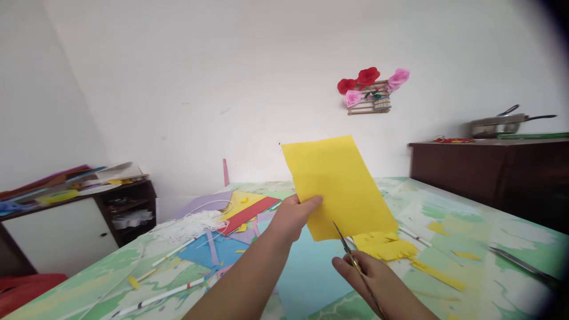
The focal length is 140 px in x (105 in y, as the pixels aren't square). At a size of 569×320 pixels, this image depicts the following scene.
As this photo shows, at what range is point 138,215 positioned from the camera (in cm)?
136.2

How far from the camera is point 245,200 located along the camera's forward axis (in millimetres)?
706

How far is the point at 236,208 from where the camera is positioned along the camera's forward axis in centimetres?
62.0

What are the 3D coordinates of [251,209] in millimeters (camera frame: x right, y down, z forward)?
(-150, 277, 601)

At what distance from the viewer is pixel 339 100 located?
0.945 meters

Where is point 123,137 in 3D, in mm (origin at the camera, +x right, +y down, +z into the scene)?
(-1475, -276, 1259)

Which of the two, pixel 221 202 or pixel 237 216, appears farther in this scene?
pixel 221 202

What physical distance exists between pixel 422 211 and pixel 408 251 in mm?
258

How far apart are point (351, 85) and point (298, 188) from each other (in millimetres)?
877

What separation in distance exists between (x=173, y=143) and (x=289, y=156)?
1.279m

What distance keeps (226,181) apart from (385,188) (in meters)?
1.046

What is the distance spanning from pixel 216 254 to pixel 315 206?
36.8 centimetres

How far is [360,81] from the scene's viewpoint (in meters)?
0.757

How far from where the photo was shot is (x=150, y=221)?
1.345 meters

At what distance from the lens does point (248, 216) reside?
53.9 centimetres

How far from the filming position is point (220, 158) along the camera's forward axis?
1067 millimetres

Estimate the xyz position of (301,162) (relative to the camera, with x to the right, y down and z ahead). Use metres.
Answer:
(0.027, 0.004, 0.247)

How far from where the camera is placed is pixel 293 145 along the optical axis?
25.2cm

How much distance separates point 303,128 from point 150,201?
1.721m
